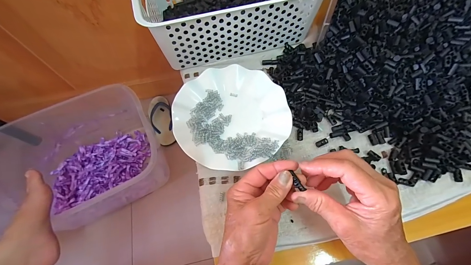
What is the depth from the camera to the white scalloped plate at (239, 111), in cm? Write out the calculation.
Edges: (171, 117), (292, 117)
Real size across the line of sight ≈ 19.8 cm
Size in the image = 292 - 171 = 121 px
Focal length ≈ 210 px
Distance = focal length × real size / size in the image = 210 × 19.8 / 121 = 34.4 cm
